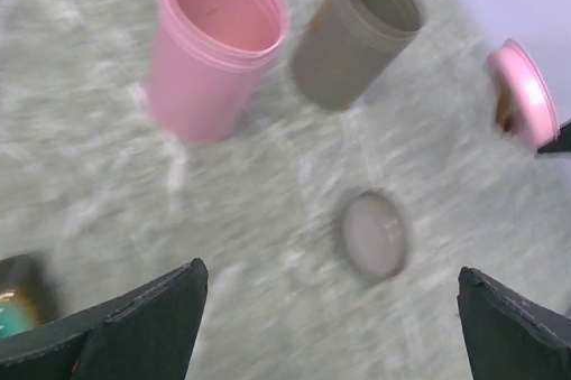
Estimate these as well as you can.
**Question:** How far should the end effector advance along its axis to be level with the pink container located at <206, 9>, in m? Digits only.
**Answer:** 0.358

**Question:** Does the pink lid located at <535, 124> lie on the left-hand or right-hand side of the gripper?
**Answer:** right

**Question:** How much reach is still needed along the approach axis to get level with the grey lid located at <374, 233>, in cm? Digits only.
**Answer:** 26.4

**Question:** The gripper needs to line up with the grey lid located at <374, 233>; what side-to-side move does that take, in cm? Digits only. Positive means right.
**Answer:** 3.5

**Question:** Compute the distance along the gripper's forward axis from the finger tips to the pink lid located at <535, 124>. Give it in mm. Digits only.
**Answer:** 234

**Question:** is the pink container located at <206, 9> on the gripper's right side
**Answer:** no

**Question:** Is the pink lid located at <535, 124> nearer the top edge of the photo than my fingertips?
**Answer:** yes

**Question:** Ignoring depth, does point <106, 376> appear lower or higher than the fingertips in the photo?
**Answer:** lower

